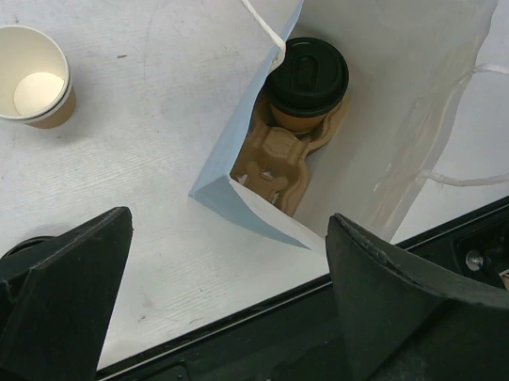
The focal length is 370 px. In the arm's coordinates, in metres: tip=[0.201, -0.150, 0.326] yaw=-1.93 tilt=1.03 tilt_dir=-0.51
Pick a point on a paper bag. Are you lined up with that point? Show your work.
Paper bag: at (405, 11)
Spot straight below the gripper: (176, 221)
Error right in the picture ≈ 0.166 m
Error up in the picture ≈ 0.172 m
Picture right, in the arm's axes = (cos(yaw), sin(yaw)) = (cos(-1.93), sin(-1.93)) = (-0.352, -0.936)
Picture up, in the arm's axes = (-sin(yaw), cos(yaw)) = (0.936, -0.352)
Move = error right × picture right + error up × picture up = 0.166 × (-0.352, -0.936) + 0.172 × (0.936, -0.352) = (0.103, -0.216) m
New position = tip + move = (0.201, -0.150) + (0.103, -0.216) = (0.304, -0.366) m
Length of the move = √(0.103² + (-0.216)²) = 0.239 m
Lined up (within 0.02 m)? 0.239 ≥ 0.02, so no
